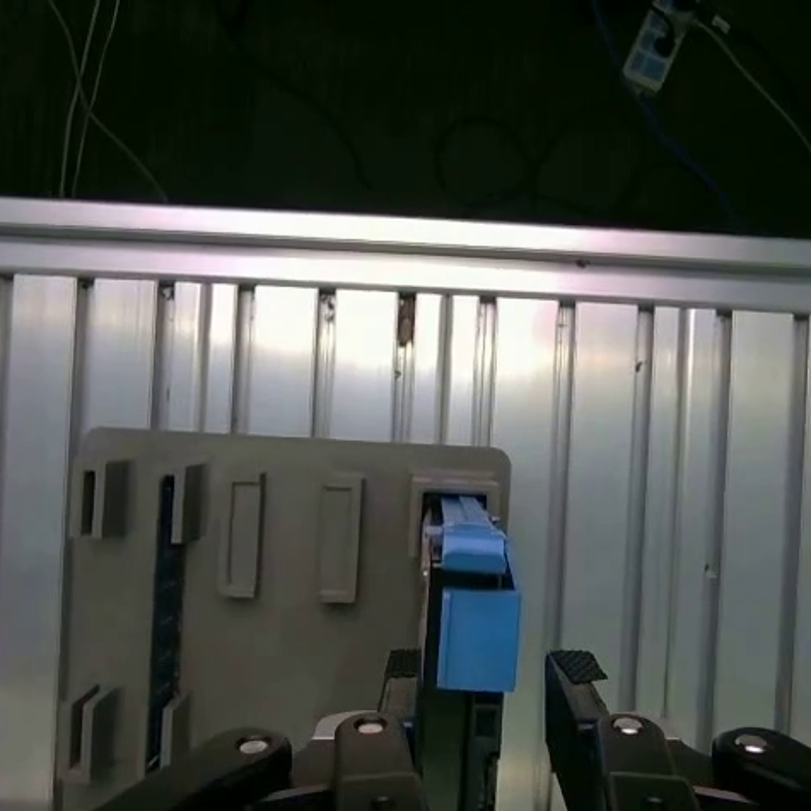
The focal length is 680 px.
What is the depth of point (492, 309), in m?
0.34
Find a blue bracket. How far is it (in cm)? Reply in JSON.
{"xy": [482, 618], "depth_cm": 17.6}
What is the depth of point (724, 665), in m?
0.34
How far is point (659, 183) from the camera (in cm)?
118.1
